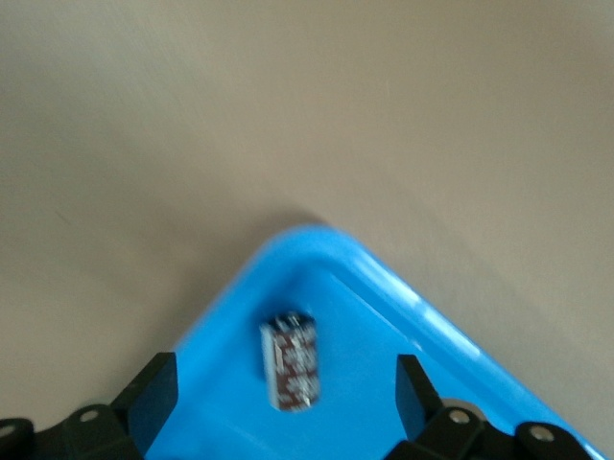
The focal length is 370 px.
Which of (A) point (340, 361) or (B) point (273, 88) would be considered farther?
(A) point (340, 361)

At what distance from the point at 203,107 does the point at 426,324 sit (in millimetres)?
165

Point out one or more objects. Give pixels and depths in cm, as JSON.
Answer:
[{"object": "electrolytic capacitor", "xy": [291, 361], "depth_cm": 19.1}, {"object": "tray", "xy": [385, 287], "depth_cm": 18.8}]

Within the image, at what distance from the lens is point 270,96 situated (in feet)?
0.66

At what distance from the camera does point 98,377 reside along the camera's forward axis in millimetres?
213

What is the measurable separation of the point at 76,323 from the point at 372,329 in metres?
0.17

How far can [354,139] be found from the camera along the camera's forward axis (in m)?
0.21

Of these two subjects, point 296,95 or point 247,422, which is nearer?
point 296,95

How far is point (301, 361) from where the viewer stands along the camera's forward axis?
19.3 centimetres

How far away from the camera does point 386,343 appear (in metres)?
0.22

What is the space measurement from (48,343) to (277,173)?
0.529ft

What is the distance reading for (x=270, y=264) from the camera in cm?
18.0

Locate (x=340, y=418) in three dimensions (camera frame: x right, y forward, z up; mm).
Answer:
(19, 229, -114)

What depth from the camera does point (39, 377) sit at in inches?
8.28

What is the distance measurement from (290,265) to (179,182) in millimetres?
76

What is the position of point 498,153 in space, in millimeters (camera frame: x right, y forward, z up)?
(110, 216, 47)

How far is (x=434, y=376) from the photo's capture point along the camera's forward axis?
0.751ft
